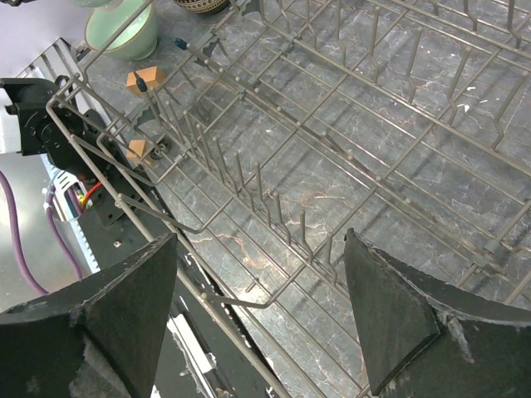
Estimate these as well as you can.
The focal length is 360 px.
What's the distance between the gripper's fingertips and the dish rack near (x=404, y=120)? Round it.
around 12 inches
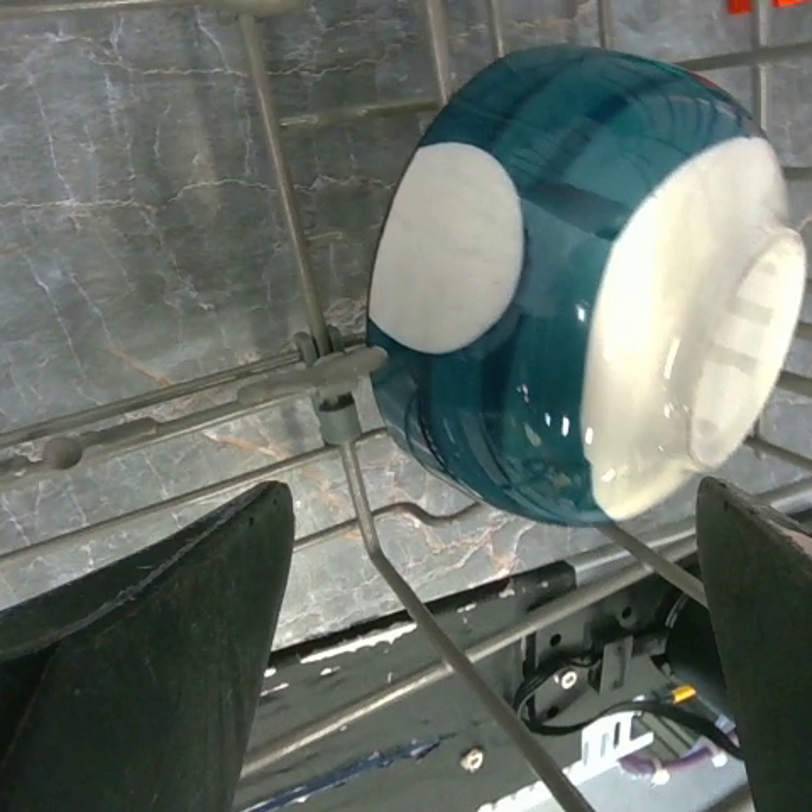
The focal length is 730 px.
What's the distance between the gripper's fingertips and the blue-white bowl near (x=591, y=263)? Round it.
around 2 inches
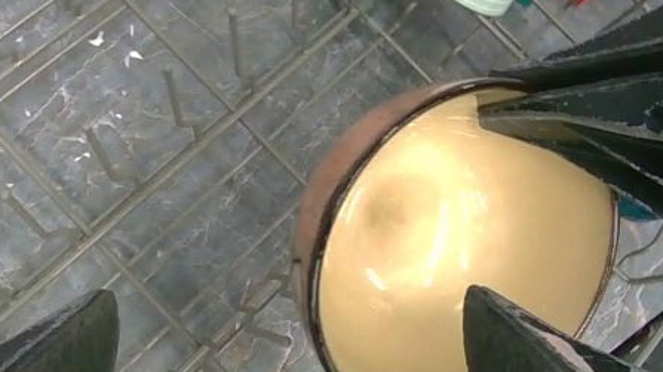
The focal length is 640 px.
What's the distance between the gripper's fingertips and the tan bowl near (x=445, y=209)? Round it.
around 5 inches
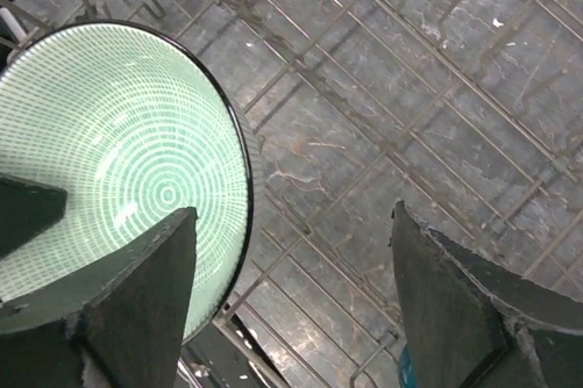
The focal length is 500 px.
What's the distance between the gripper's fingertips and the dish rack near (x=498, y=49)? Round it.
around 15 inches
